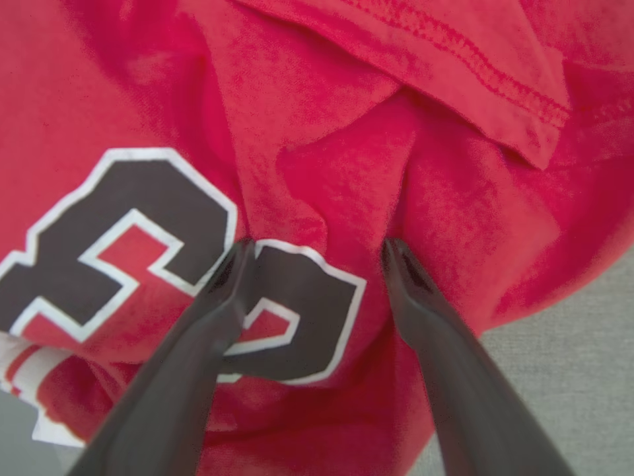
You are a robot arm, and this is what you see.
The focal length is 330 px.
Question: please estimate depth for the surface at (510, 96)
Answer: 90 mm.

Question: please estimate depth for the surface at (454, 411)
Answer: 61 mm.

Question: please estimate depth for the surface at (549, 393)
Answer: 122 mm.

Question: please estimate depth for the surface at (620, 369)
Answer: 116 mm.

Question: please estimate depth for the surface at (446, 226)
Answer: 98 mm.

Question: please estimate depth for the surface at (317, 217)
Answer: 101 mm.

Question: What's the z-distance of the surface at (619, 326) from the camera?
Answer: 112 mm.

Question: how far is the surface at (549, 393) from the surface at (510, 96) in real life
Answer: 108 mm.

